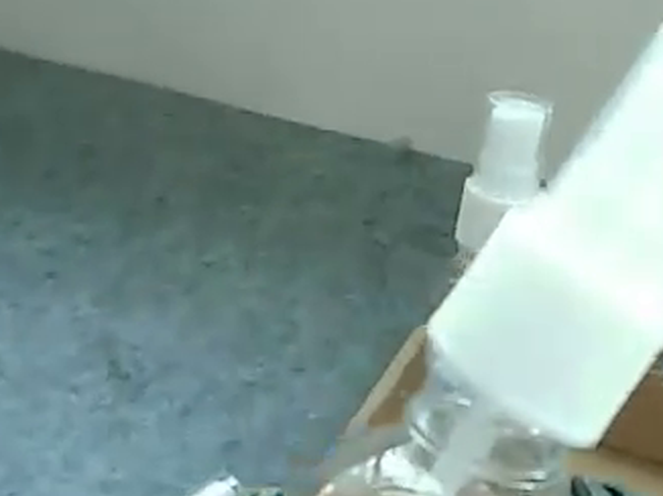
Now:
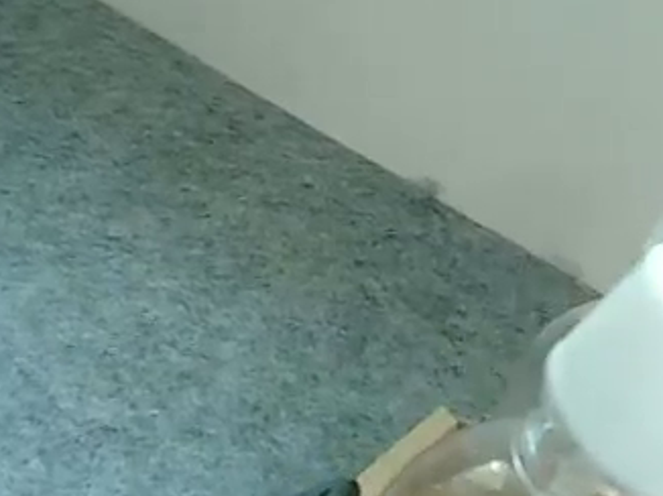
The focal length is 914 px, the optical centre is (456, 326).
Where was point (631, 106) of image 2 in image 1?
[519, 48]
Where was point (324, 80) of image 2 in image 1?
[307, 89]
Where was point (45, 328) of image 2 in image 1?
[194, 333]
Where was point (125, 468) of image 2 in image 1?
[268, 399]
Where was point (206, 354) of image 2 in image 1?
[291, 318]
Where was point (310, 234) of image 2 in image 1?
[332, 212]
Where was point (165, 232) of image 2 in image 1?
[240, 246]
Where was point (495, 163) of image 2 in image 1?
[444, 113]
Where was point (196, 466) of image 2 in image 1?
[307, 386]
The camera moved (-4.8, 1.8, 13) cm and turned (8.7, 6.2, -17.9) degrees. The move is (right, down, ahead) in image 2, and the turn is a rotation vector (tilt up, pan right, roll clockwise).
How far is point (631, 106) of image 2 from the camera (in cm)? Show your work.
In image 1: (519, 48)
Lens distortion: small
Without the rotation = (519, 48) rotated by (-8.7, -6.2, 17.9) degrees = (479, 209)
Shift in x = 479 - 631 = -152 px
Pixels from centre = 479 - 456 = 23 px
Depth = (focal length * move right - pixels from centre * move ahead) / shift = (914 * (-4.8) - 23 * 13) / (-152) = (-4387.2 - 299) / (-152) = -4686.2 / (-152) = 30.8 cm
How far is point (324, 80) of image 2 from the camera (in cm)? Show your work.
In image 1: (307, 89)
Lens distortion: small
Without the rotation = (307, 89) rotated by (-8.7, -6.2, 17.9) degrees = (270, 179)
Shift in y = 179 - 80 = 99 px
Pixels from centre = 179 - 326 = -147 px
Depth = (focal length * move down - pixels from centre * move ahead) / shift = (914 * 1.8 - (-147) * 13) / 99 = (1645.2 - (-1911)) / 99 = 3556.2 / 99 = 35.9 cm
